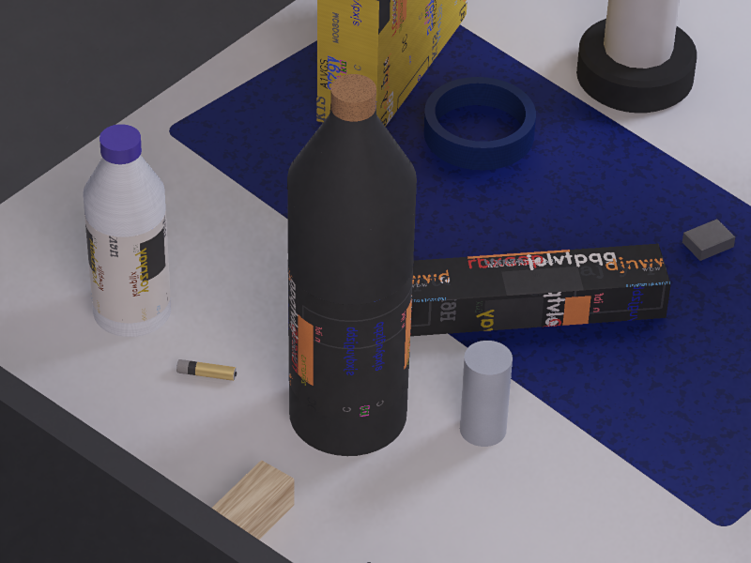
Can you see whether the bottle at pixel [127, 237] or pixel [462, 100] is farther from the camera?
The farther one is pixel [462, 100].
Let me know the depth of the box at pixel [539, 289]. Roughly is fine.
Depth: 1.9m.
Depth estimate for pixel [728, 234], please. Roughly is fine.
2.0m or so.
Camera-to-block at pixel [708, 239] range? Roughly is fine.
It's 2.0m away.
From the camera's viewpoint, is pixel [356, 292] closer in than pixel [660, 30]? Write 1 for yes and 0 for no.
1
Checking: how far is the bottle at pixel [127, 237] from pixel [728, 234]? Roughly is fine.
About 0.5m apart.
